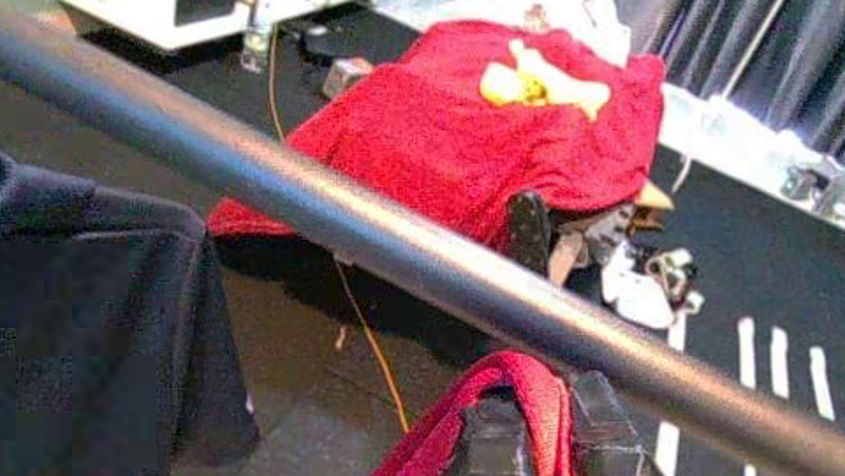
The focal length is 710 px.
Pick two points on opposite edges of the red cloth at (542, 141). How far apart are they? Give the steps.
Physical size ~ 60.3 cm
Endpoints: (350, 90), (647, 170)
Size in pixels = sqrt((647 - 350)**2 + (170 - 90)**2) = 308 px
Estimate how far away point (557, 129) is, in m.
1.260
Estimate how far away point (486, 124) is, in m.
1.272
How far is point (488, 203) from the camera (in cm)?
122.2
